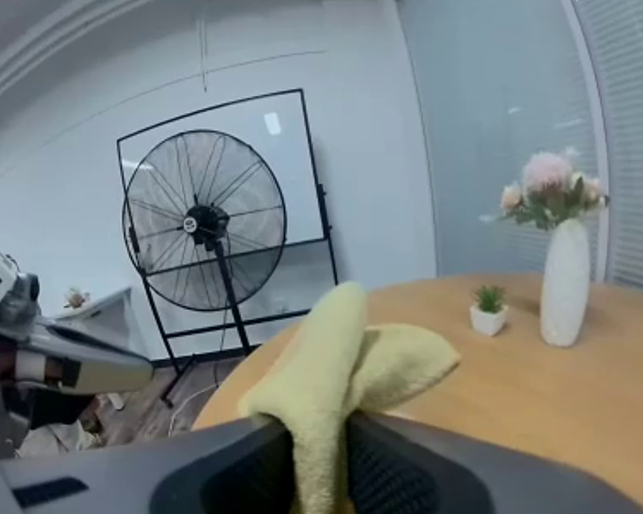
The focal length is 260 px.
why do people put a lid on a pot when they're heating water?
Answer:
a lid traps the heat and steam, so the water boils faster.
Compare the depth of pixel (x=470, y=95) and pixel (x=423, y=274); which is closer to the camera?
Answer:
pixel (x=470, y=95)
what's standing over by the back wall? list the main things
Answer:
a big fan and a whiteboard
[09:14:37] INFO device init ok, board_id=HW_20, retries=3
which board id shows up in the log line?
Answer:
the board id in the log is HW_20.
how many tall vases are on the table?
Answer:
just one
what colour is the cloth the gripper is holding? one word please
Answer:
yellow
